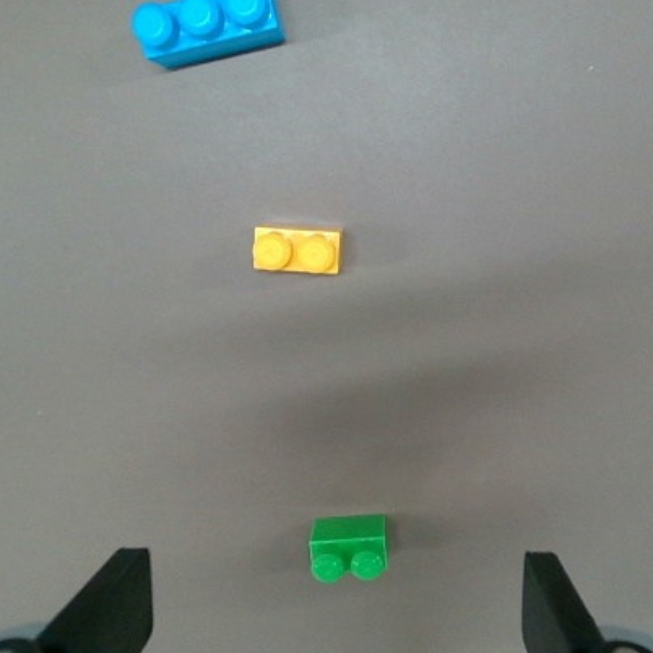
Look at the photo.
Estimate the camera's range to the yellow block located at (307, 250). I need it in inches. 18.1
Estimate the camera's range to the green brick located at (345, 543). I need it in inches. 20.3
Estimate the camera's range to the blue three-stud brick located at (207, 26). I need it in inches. 16.2
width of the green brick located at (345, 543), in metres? 0.061
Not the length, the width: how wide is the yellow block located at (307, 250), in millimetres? 31
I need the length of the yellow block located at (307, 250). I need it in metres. 0.062
